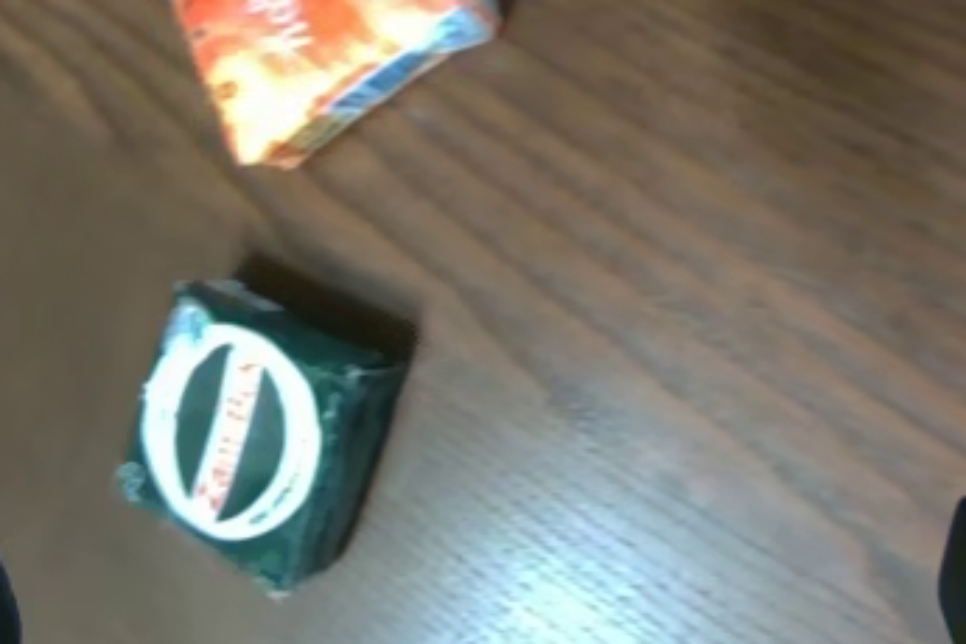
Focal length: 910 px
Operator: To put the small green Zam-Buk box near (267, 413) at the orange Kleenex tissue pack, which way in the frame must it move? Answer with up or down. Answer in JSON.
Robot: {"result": "up"}
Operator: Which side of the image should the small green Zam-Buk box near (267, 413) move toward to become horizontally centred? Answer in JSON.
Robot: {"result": "right"}
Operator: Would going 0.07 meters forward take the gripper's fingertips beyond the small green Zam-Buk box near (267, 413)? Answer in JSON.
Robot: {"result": false}
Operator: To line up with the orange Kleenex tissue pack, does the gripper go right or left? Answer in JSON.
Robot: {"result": "left"}
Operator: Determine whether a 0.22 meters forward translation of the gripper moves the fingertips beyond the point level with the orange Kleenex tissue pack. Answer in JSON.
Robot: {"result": true}
